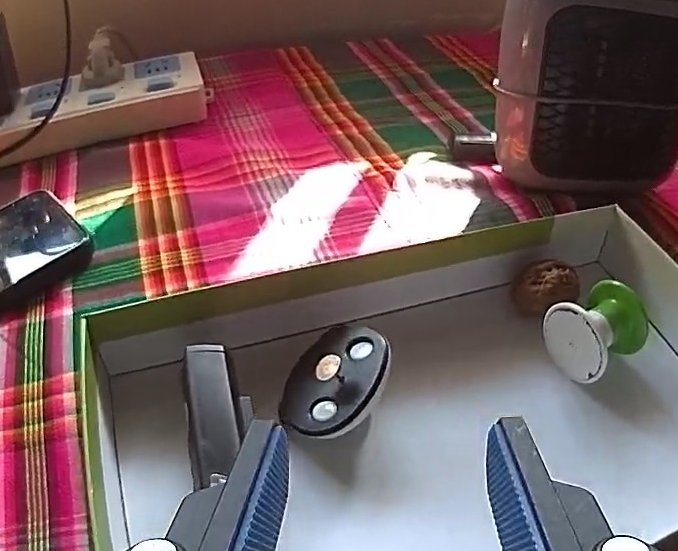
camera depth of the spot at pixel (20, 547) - 18.2 centimetres
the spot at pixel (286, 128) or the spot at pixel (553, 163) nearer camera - the spot at pixel (553, 163)
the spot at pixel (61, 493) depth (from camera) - 20.0 centimetres
